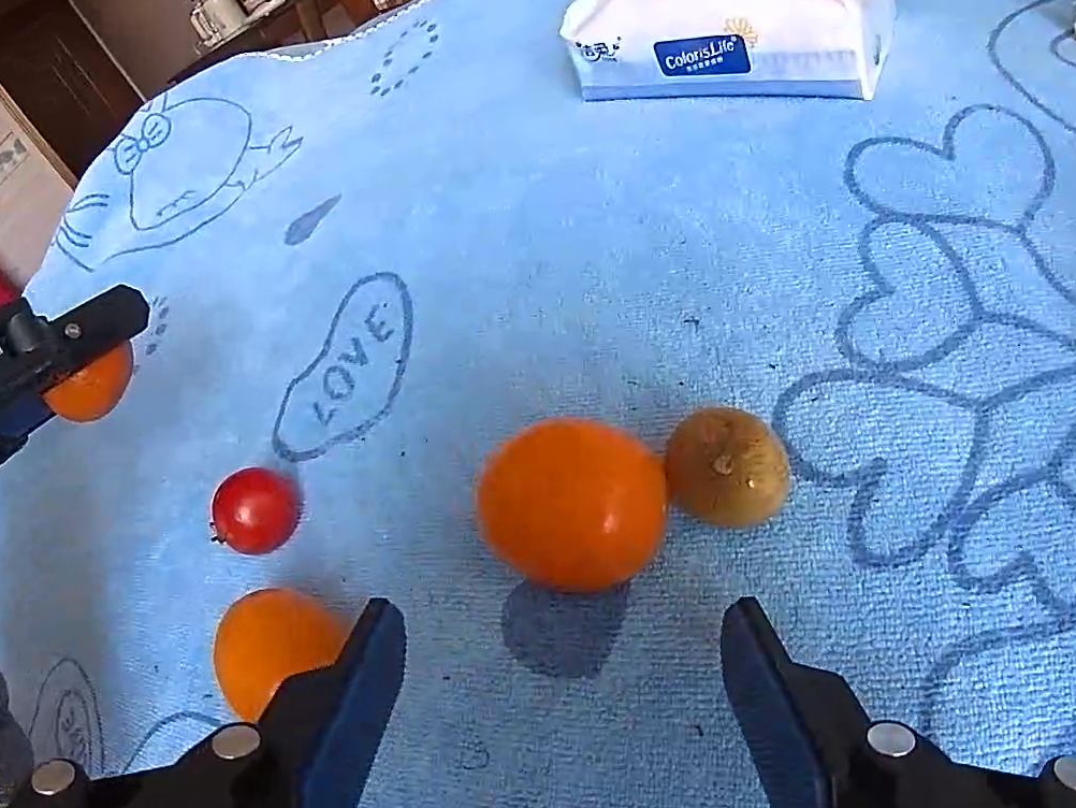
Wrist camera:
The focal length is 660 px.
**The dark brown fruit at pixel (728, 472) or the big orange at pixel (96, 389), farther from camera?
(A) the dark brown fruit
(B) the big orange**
B

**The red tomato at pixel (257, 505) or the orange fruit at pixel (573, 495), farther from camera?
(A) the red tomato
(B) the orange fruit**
A

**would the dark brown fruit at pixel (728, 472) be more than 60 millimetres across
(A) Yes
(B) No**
B

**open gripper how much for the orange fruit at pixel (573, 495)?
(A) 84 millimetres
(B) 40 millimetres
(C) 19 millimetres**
B

